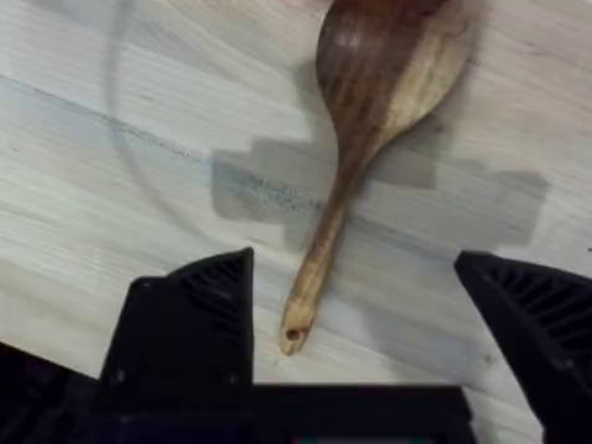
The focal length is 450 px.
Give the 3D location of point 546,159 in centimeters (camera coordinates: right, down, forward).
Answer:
(13.3, -3.3, 25.3)

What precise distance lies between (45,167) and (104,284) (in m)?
0.093

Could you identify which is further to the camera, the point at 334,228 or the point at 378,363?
the point at 378,363

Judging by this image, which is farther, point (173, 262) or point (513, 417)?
point (513, 417)

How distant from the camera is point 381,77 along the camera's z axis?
0.759 ft

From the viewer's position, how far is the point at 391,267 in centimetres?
29.0

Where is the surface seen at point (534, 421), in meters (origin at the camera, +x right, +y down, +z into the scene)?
(0.167, 0.140, 0.331)

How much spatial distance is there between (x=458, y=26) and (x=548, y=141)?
8.0 centimetres

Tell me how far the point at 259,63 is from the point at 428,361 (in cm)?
22.6

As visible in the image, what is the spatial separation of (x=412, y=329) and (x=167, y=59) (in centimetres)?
23.0

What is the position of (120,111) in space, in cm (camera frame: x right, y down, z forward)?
(-10.6, -6.7, 26.4)

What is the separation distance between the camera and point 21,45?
0.253 meters

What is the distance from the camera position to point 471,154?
255mm

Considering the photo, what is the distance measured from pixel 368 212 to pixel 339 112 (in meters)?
0.066

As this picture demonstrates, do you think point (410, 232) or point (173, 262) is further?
point (173, 262)

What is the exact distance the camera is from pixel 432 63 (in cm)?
22.7

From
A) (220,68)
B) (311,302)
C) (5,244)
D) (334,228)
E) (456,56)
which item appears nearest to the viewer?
(456,56)

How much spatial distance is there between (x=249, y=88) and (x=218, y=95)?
0.061 ft

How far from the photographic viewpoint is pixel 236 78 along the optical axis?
249 mm

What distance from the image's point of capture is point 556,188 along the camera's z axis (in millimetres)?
258

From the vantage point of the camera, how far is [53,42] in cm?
25.0

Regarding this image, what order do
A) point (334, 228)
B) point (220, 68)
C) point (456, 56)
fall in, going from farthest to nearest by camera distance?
point (334, 228) > point (220, 68) > point (456, 56)

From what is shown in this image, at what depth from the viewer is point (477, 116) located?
24.6 cm
